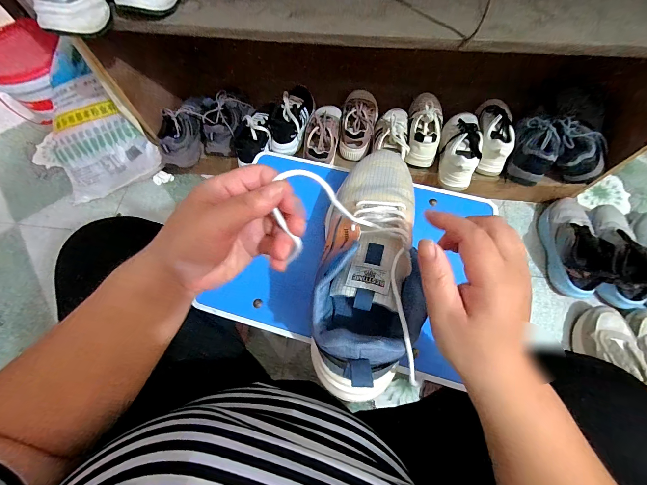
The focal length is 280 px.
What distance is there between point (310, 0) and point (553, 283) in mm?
906

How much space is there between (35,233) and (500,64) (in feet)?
4.820

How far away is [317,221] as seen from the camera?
0.371m

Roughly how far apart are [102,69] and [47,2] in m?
0.176

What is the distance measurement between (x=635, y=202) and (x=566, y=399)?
3.083 feet

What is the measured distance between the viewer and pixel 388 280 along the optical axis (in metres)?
0.256

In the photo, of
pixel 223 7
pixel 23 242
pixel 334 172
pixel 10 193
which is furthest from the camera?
pixel 10 193

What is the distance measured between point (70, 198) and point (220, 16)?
756 millimetres

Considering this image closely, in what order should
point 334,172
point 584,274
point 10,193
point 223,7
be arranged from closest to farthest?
point 334,172
point 223,7
point 584,274
point 10,193

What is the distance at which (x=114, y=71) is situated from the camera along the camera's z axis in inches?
24.54

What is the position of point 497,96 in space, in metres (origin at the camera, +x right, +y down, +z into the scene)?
(0.525, -0.441, 0.844)

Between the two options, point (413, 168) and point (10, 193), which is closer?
point (413, 168)

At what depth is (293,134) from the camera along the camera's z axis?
30.65 inches

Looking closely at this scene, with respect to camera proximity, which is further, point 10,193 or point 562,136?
point 10,193

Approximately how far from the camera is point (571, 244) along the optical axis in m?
0.725

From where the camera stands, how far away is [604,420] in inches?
11.23

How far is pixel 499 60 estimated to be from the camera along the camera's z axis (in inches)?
31.43

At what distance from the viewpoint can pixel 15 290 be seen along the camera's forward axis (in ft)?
2.694

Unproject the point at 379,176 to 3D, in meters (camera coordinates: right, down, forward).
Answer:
(0.065, -0.077, 0.324)

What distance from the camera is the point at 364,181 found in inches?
12.84

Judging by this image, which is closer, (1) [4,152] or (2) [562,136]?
(2) [562,136]

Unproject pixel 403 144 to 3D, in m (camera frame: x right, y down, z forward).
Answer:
(0.212, -0.260, 0.735)
